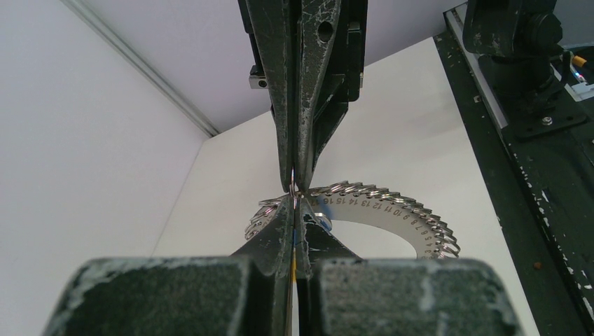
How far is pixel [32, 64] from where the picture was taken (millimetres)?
About 605 mm.
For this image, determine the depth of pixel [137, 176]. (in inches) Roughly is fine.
About 29 in.
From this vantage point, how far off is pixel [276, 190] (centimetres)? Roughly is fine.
About 60 cm.
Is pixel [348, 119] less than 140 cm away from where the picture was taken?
Yes.
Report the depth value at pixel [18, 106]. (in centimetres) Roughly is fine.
About 57 cm.
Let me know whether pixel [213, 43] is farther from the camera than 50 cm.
Yes.
